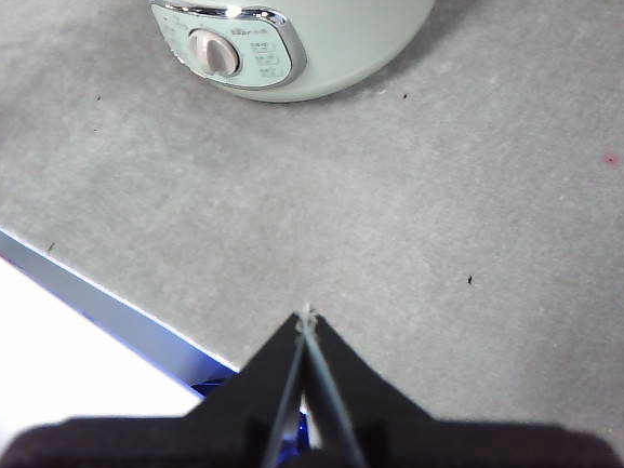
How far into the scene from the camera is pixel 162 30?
14.86 inches

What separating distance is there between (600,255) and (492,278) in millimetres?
69

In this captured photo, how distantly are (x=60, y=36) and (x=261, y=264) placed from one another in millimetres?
368

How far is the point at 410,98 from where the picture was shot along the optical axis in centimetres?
40.0

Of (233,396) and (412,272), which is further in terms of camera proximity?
(412,272)

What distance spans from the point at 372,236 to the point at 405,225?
0.03 metres

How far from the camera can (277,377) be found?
0.09 meters

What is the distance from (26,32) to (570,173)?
56.9 cm

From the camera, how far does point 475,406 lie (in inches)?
11.94

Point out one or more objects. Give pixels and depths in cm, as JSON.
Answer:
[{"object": "pot", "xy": [302, 27], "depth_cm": 32.8}]

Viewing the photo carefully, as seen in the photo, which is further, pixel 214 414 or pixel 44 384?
pixel 44 384

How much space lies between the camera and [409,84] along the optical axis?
406 mm

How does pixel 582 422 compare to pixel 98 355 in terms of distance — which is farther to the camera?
pixel 98 355

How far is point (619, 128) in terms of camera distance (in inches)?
13.80

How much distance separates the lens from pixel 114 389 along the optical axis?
0.36m

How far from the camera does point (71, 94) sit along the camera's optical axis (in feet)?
1.60

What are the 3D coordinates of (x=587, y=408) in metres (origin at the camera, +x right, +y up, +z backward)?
(0.162, -0.103, -0.290)

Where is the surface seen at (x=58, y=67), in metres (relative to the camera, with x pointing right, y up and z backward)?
(-0.264, 0.174, -0.509)
